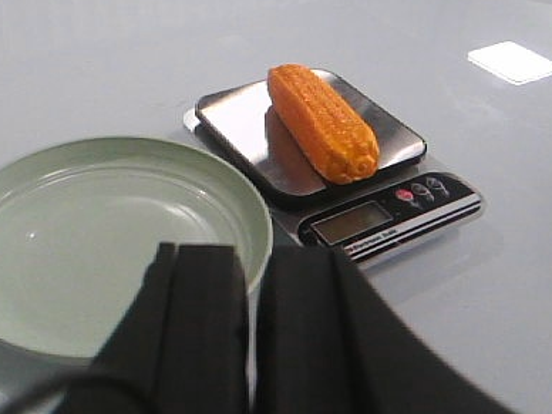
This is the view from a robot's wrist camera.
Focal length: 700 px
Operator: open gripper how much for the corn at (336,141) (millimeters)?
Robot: 45 mm
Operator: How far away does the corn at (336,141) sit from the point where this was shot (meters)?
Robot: 0.453 m
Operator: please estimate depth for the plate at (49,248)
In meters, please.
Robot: 0.446 m
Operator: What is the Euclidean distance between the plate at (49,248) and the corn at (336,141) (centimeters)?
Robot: 19.6 cm
